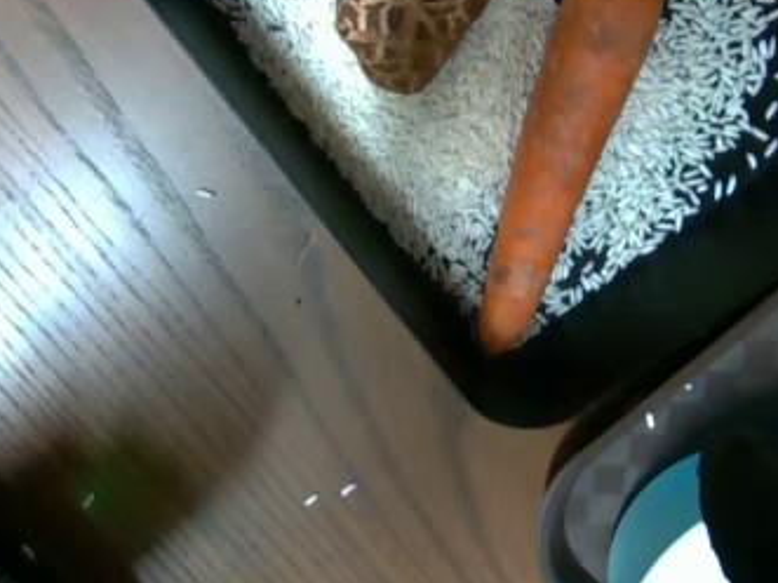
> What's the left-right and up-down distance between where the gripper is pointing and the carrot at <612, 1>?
78mm to the right / 27mm up
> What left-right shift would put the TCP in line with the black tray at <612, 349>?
92mm to the right
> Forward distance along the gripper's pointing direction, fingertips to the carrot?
about 153mm
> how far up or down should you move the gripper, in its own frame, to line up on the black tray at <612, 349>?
88mm down
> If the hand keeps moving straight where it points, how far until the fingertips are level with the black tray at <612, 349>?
about 142mm
